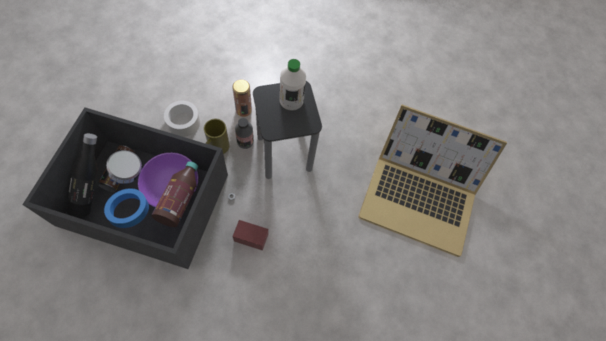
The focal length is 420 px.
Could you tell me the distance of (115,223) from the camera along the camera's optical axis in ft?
3.45

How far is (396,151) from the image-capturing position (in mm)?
1300

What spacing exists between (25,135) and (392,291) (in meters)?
1.19

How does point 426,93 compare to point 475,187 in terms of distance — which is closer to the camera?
point 475,187

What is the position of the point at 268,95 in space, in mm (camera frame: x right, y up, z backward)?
(-92, 198, -1121)

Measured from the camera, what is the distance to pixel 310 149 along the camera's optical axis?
118.7 cm

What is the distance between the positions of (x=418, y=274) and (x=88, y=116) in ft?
3.35

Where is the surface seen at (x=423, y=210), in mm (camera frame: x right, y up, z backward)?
(359, -120, -1265)

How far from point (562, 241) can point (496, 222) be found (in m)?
0.20

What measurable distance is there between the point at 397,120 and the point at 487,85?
47.5cm

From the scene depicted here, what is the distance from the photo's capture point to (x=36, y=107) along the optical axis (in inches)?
52.91

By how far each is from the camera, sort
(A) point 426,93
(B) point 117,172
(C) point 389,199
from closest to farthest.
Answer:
(B) point 117,172 < (C) point 389,199 < (A) point 426,93

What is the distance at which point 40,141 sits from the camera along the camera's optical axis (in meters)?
1.30

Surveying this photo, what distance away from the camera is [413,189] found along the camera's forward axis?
1.29 m

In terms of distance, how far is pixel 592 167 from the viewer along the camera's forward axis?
4.532 ft

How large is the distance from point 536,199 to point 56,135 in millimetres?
1501

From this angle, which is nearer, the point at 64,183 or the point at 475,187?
the point at 64,183

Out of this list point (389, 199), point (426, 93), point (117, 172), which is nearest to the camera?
point (117, 172)

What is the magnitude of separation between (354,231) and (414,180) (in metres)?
0.25

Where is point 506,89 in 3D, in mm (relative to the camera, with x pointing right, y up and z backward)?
(720, 285, -1496)

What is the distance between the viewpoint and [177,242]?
1018 mm

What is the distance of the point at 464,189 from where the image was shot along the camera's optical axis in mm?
1300

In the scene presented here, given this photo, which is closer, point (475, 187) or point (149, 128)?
point (149, 128)
